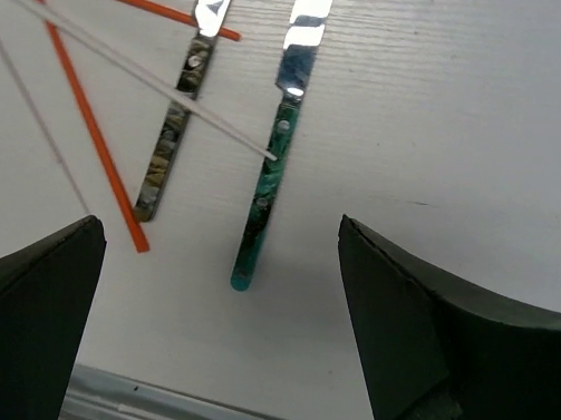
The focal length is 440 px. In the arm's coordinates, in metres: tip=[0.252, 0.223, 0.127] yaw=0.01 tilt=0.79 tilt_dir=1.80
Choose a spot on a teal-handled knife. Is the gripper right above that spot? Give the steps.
Teal-handled knife: at (270, 185)
Spot straight below the gripper: (268, 186)
Offset right in the picture ≈ 0.001 m
Offset up in the picture ≈ 0.001 m
Picture right, in the arm's axes = (cos(yaw), sin(yaw)) = (cos(0.01), sin(0.01)) = (1.000, 0.010)
Picture up, in the arm's axes = (-sin(yaw), cos(yaw)) = (-0.010, 1.000)
Move = offset right × picture right + offset up × picture up = 0.001 × (1.000, 0.010) + 0.001 × (-0.010, 1.000) = (0.001, 0.001) m
Target = tip + move = (0.252, 0.223) + (0.001, 0.001) = (0.253, 0.224) m
Length of the move = √(0.001² + 0.001²) = 0.001 m
Lined up (within 0.02 m)? 0.001 < 0.02, so yes
